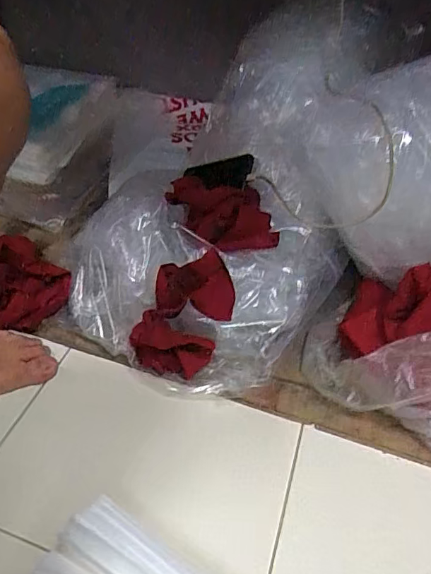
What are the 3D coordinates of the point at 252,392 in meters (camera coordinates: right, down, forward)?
(0.043, 0.124, 0.561)

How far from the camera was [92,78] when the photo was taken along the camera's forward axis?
1.056m

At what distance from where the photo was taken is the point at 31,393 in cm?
54.8

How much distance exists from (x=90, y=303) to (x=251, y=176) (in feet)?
0.919

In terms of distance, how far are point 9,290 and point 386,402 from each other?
1.556 feet

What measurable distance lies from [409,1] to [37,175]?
65.2 cm

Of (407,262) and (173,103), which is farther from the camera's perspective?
(173,103)

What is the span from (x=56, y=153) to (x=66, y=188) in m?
0.071

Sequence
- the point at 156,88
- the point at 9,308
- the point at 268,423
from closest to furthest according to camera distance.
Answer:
the point at 268,423 < the point at 9,308 < the point at 156,88

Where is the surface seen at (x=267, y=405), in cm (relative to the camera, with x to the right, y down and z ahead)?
(6.0, 13.8, 55.7)

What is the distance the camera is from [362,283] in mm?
652

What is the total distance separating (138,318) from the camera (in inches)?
23.11

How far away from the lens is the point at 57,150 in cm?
85.6

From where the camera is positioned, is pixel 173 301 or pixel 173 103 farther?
pixel 173 103

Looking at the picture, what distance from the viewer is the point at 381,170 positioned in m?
0.533

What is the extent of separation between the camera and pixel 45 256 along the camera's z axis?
2.270ft

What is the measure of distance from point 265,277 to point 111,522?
0.314 m

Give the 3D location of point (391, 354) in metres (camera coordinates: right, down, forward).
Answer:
(0.190, 0.072, 0.517)

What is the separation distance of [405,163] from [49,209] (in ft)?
1.837

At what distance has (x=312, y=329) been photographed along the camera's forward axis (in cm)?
61.9

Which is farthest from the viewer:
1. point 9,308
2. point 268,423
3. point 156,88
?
point 156,88

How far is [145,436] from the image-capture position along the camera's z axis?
0.536 m

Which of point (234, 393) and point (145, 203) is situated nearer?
point (234, 393)
